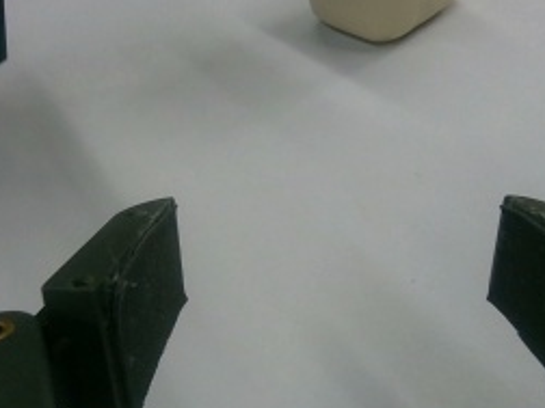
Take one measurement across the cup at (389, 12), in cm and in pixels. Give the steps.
Physical size ≈ 8.0 cm
Edge pixels: (314, 12), (437, 12)
Size in pixels = 437 − 314 = 123 px
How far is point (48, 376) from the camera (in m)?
0.06
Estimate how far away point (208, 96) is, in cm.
30.4
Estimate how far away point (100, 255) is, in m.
0.08
